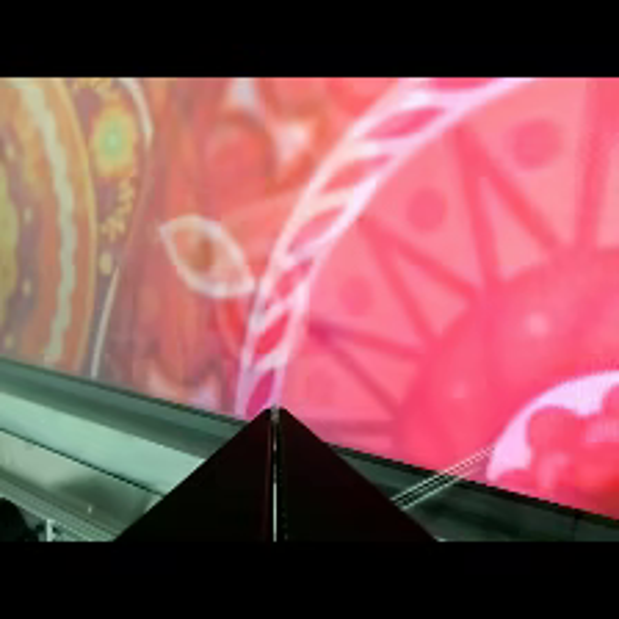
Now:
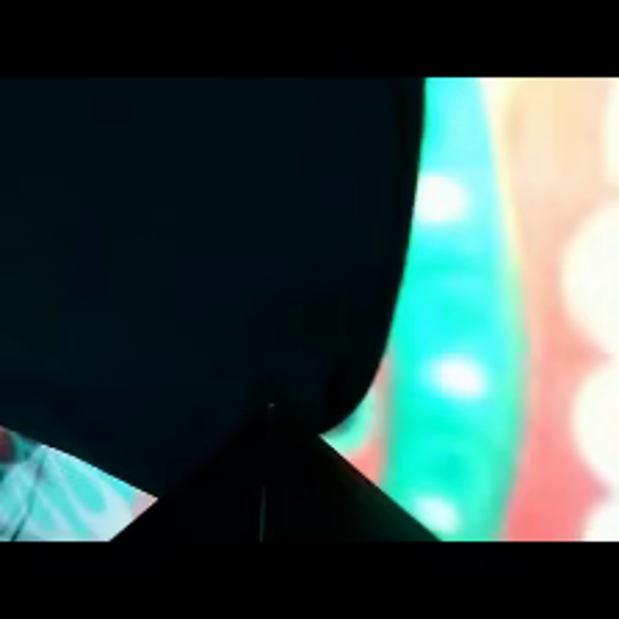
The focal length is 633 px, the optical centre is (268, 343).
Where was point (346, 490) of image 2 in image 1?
on the gripper
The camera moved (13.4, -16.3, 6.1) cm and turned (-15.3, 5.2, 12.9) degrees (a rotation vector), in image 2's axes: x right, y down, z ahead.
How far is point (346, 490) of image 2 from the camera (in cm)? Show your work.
Same point in image 1: it moves with the camera, so can't triangulate
Estimated depth ≈ 14.1 cm
